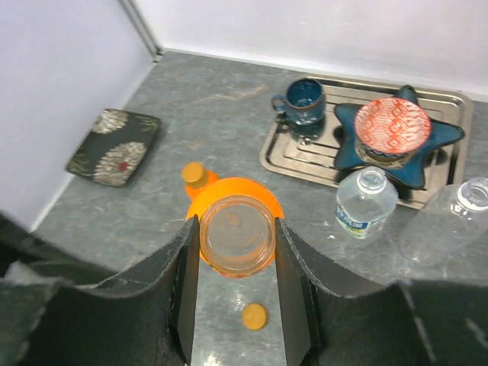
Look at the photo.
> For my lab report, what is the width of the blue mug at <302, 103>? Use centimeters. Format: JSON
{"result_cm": 8.3}
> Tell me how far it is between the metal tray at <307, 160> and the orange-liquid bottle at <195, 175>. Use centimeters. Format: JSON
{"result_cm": 22.7}
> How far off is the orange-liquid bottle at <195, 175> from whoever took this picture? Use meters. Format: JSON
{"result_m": 0.482}
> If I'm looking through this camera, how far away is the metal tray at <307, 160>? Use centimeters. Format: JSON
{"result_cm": 58.0}
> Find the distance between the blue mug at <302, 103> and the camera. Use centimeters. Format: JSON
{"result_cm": 61.8}
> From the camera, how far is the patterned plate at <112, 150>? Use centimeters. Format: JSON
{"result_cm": 70.7}
